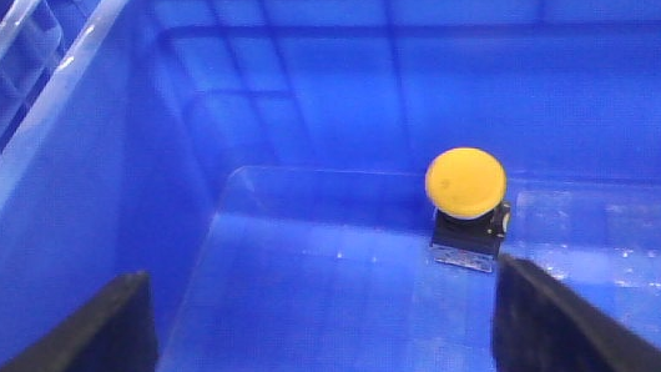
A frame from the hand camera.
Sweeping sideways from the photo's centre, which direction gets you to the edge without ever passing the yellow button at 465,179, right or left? Left.
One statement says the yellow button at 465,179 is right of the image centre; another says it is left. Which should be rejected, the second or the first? The second.
